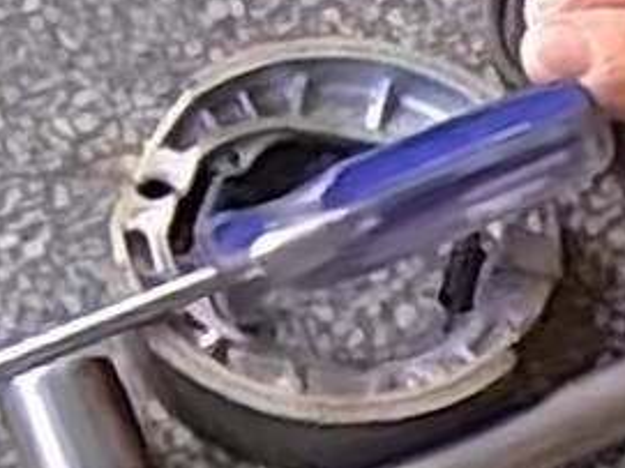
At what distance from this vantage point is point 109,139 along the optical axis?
0.45 metres

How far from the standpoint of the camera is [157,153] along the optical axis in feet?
1.40

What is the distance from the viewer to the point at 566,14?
17.36 inches

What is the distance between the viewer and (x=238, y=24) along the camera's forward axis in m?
0.47

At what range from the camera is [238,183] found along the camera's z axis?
432mm

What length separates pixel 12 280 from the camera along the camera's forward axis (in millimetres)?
428

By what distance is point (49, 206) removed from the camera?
0.44 m

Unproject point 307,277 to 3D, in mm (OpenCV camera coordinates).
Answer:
(-1, 10, 396)

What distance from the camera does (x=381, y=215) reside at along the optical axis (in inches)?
15.46

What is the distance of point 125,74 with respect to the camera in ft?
1.53

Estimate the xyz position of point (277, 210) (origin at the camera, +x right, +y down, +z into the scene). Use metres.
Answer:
(-0.007, -0.005, 0.394)
